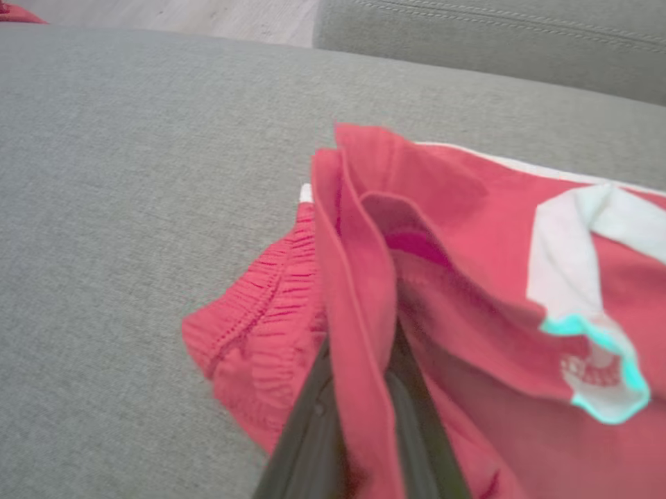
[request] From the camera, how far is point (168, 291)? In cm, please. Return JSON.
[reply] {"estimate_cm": 15.8}
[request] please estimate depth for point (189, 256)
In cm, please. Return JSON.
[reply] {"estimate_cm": 16.5}
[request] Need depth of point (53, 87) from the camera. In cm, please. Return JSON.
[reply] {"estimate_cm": 27.1}
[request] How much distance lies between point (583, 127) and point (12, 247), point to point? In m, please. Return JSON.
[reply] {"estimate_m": 0.311}
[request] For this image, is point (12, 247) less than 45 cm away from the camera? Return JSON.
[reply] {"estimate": true}
